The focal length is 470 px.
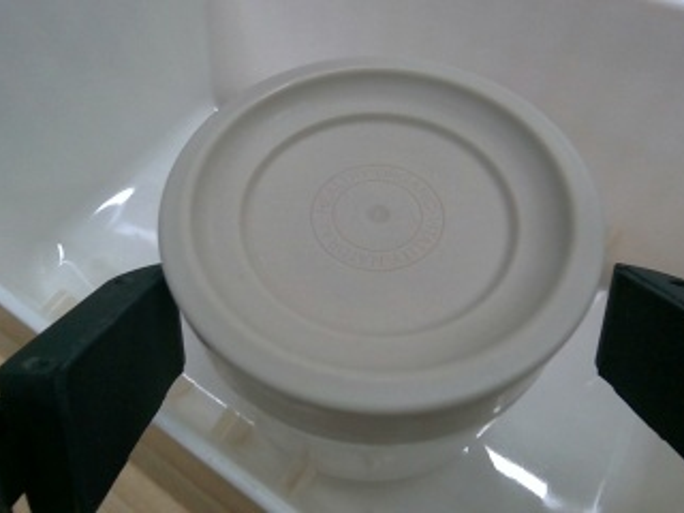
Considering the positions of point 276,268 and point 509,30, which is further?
point 509,30

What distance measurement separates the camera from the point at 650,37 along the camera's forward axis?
122mm

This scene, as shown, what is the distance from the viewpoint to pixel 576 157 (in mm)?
88

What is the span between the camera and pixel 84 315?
0.233ft

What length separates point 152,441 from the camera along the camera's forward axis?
0.149m

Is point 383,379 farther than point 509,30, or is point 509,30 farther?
point 509,30

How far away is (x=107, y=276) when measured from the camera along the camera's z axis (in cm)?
18.0

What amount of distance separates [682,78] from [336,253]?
0.366 ft

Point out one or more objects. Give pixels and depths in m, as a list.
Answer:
- white tub [56,118]: 0.166 m
- lidded white round container [379,251]: 0.085 m

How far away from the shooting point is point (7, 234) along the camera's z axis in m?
0.163

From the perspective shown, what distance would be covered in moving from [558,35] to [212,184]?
0.110 m

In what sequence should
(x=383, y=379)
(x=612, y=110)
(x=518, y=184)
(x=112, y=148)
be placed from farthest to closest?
(x=112, y=148), (x=612, y=110), (x=518, y=184), (x=383, y=379)

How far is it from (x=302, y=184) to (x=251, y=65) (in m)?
0.136

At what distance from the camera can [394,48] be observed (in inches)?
6.47

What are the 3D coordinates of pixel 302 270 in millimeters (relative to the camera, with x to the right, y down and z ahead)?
(-7, 2, 83)

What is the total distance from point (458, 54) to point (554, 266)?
102 millimetres

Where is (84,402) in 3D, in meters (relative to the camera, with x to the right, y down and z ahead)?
(-0.035, 0.020, 0.063)

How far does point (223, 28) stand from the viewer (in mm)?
202
